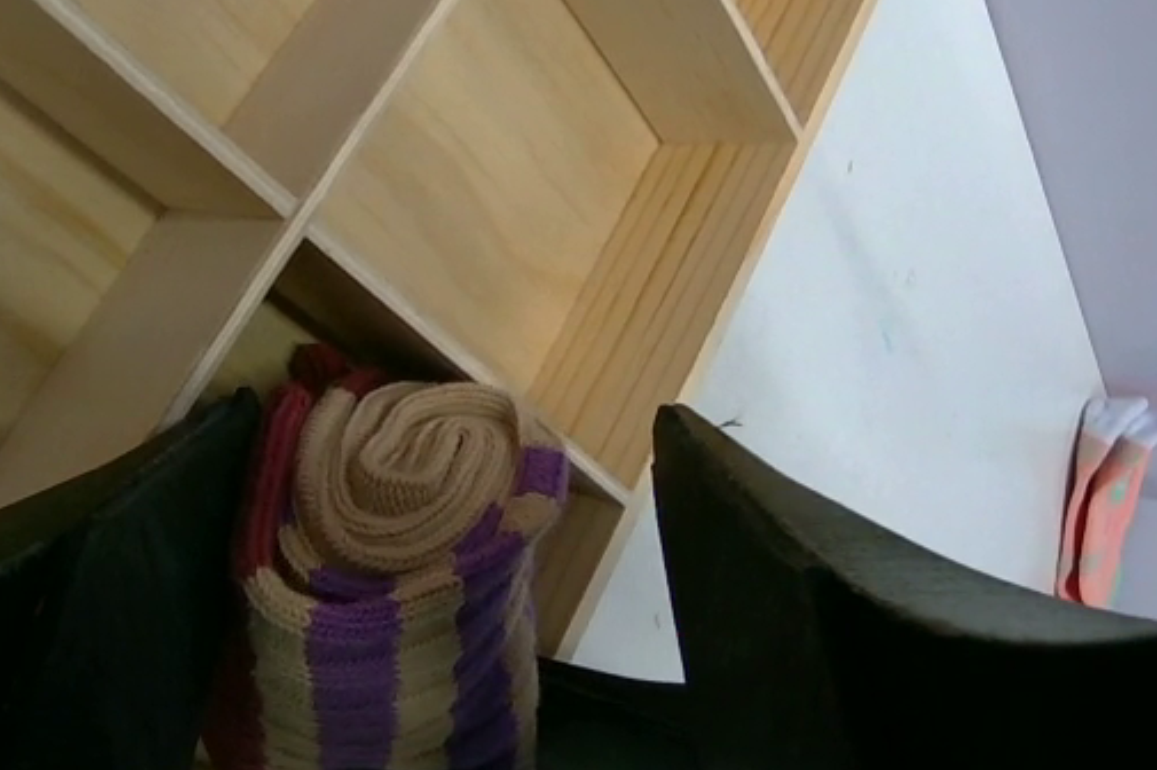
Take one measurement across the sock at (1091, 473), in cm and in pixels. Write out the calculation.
Real size ≈ 13.1 cm
Edges: (1056, 573), (1118, 400)
Apparent size = sqrt((1118 - 1056)^2 + (573 - 400)^2) = 184 px
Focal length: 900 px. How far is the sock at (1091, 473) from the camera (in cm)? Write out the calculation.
Distance = focal length * real size / apparent size = 900 * 13.1 / 184 = 64.1 cm
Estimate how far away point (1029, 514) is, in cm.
58.0
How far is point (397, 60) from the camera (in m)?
0.154
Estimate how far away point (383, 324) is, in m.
0.170
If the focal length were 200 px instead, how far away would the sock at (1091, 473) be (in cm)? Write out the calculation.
Distance = focal length * real size / apparent size = 200 * 13.1 / 184 = 14.2 cm
